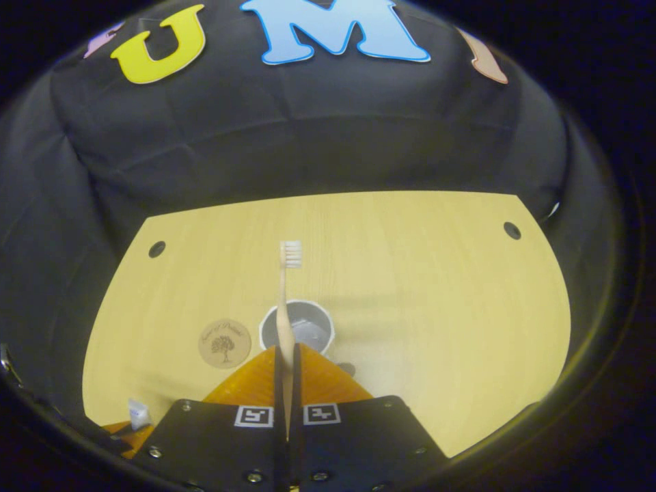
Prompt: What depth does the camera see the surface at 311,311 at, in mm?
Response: ~217 mm

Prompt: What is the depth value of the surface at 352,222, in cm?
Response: ~45 cm

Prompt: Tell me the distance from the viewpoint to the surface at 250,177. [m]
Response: ~0.59 m

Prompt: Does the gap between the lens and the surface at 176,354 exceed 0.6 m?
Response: Nope

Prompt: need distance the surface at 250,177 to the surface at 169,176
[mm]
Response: ~288 mm

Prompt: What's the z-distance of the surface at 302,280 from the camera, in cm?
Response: ~37 cm

